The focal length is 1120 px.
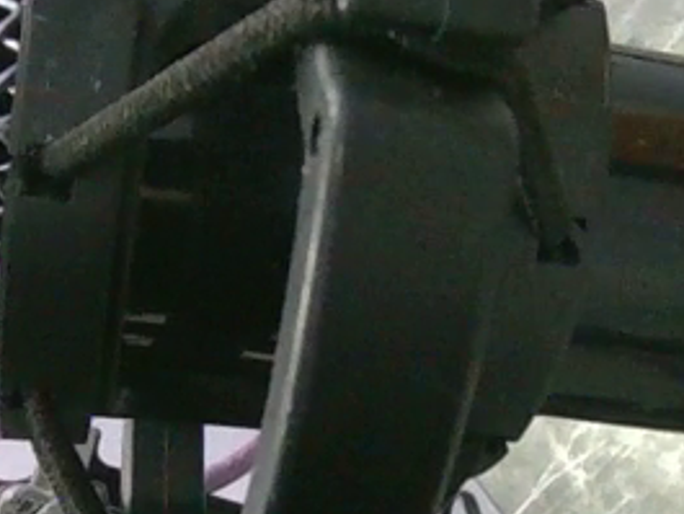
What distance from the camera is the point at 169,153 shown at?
0.092 m

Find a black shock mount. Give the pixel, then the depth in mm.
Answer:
(391,269), 67 mm

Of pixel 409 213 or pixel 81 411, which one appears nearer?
pixel 409 213

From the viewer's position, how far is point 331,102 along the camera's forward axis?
2.67 inches

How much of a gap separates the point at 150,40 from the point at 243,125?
0.034 feet

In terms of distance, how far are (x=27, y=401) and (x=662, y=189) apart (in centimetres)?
6.3

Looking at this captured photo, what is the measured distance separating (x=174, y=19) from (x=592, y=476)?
0.510 m

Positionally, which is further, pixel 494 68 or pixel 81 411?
pixel 81 411

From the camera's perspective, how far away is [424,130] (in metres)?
0.068

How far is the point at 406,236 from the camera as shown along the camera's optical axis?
0.222 ft

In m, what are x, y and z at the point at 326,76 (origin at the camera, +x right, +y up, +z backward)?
(-0.001, 0.011, -0.069)

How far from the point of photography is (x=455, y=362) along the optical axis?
69 mm

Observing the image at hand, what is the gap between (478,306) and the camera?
0.069 metres

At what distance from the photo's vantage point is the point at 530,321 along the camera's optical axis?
0.090 meters

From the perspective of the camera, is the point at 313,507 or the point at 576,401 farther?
the point at 576,401

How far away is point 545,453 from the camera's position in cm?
60.7

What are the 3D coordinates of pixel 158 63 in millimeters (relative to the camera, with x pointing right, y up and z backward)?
(-15, 16, -92)
